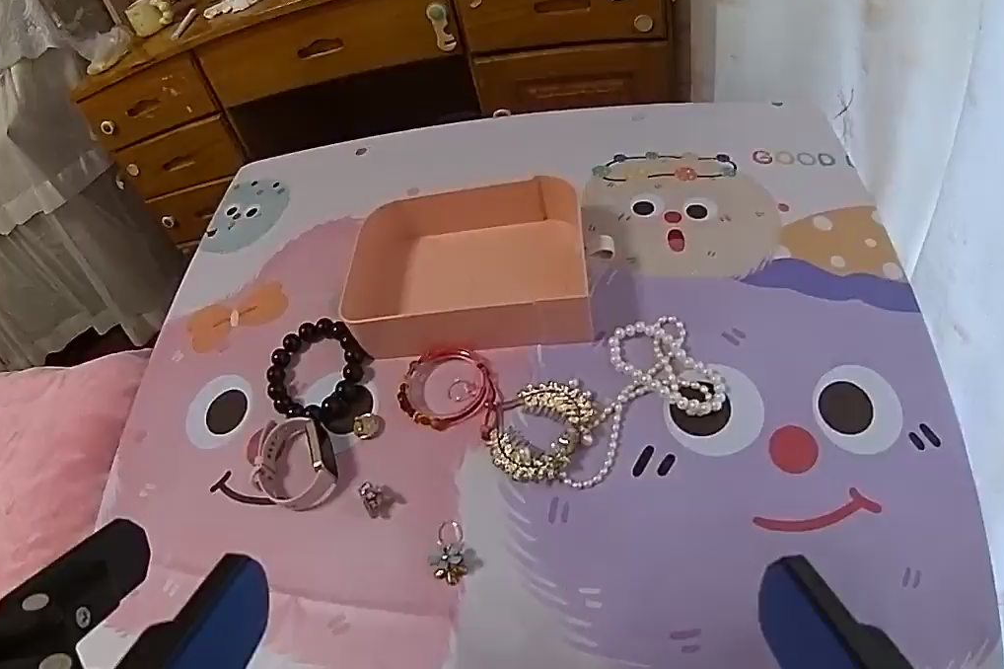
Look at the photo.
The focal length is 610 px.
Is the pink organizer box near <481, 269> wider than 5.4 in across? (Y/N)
Y.
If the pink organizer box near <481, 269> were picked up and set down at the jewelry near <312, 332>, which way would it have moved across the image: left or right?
left
